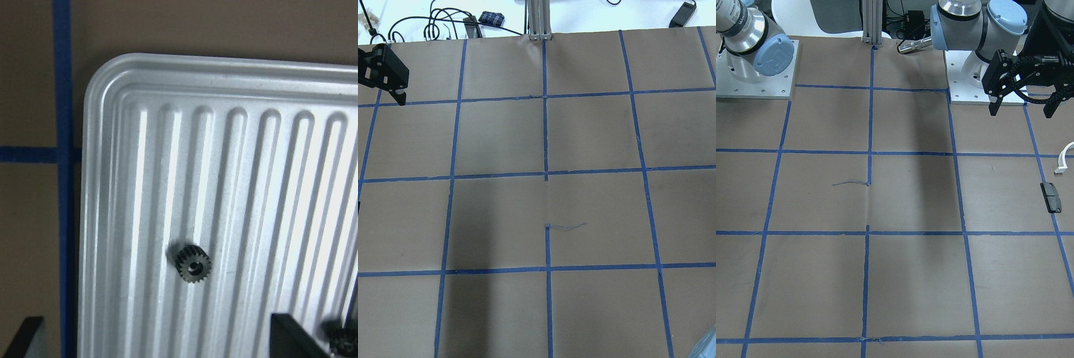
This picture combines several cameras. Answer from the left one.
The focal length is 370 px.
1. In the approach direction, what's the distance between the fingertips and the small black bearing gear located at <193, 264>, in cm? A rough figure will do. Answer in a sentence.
Only counting the approach direction, the small black bearing gear located at <193, 264> is forward of the fingertip plane by 8 centimetres.
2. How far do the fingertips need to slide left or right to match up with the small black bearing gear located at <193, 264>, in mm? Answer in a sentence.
The sideways correction needed to align the end effector with the small black bearing gear located at <193, 264> is 30 millimetres to the right.
